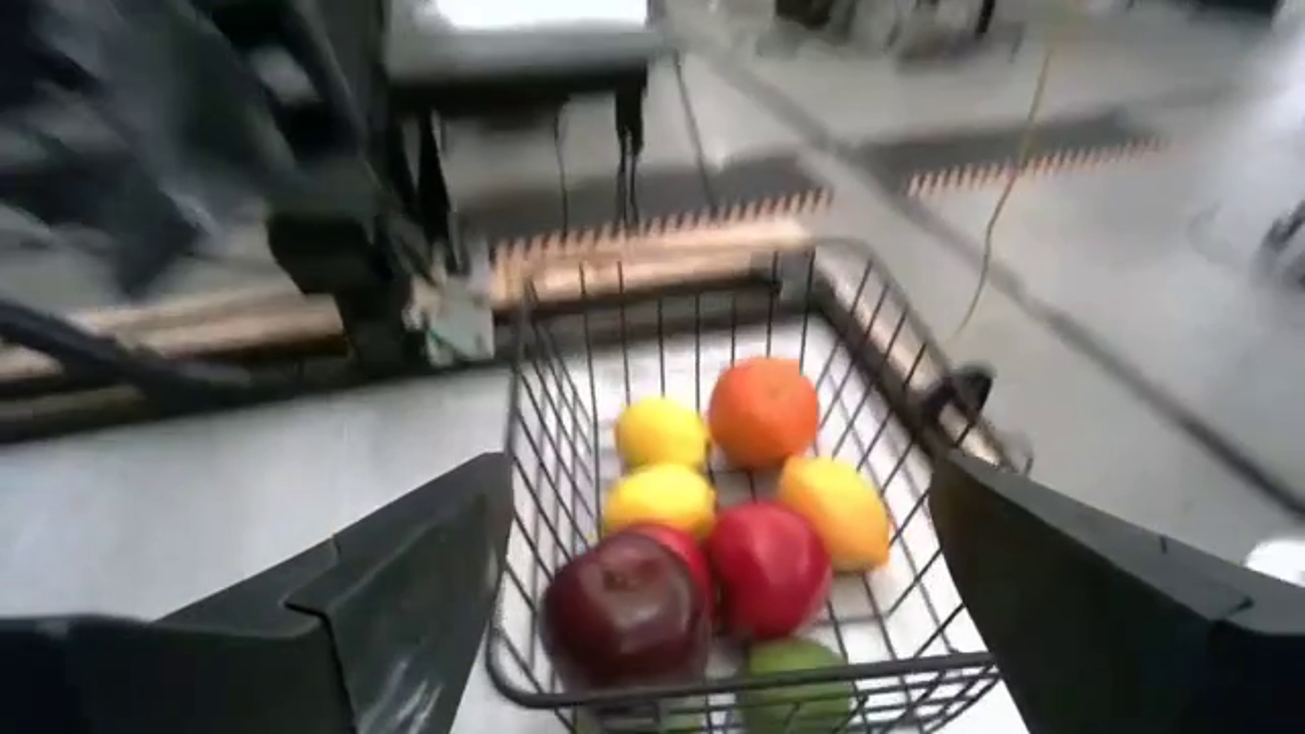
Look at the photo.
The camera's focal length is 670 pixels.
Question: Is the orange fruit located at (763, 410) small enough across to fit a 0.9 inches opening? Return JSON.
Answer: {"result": false}

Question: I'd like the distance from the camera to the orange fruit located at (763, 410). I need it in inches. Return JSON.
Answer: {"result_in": 13.4}

